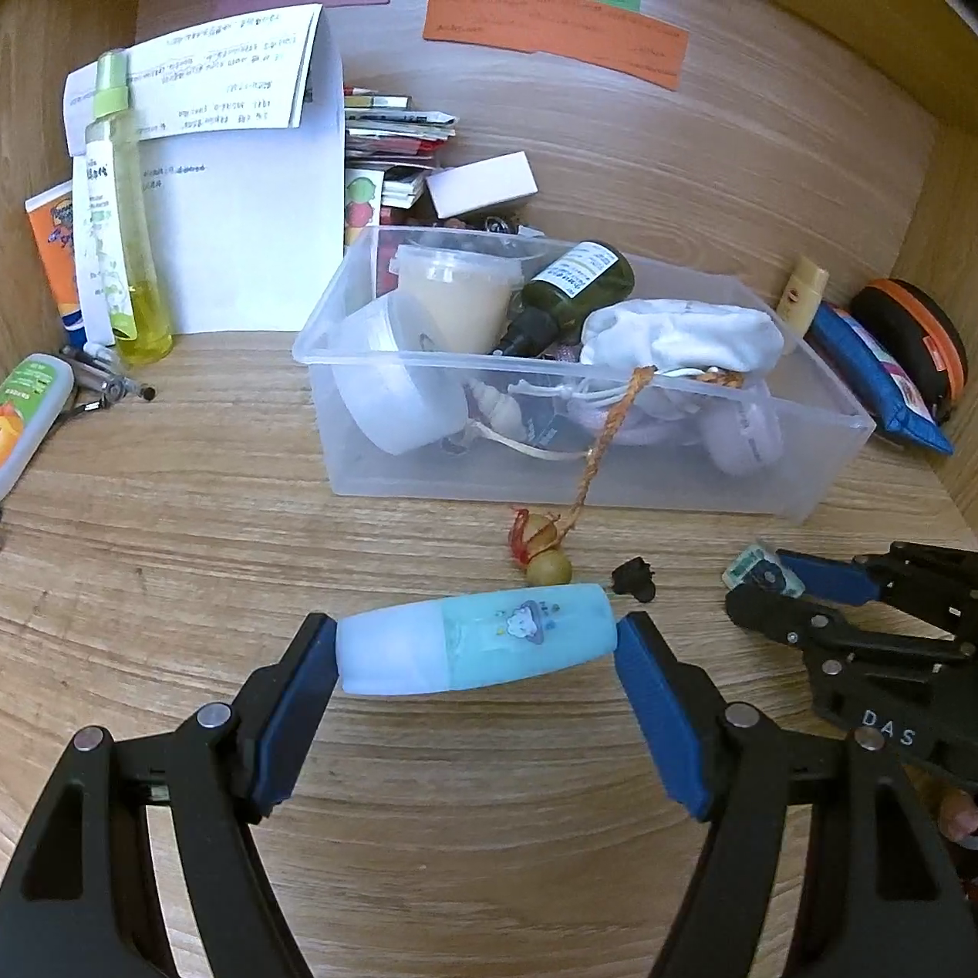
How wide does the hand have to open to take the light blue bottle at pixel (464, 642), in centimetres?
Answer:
Roughly 2.3 cm.
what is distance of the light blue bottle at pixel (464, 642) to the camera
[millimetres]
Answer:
Roughly 109 mm.
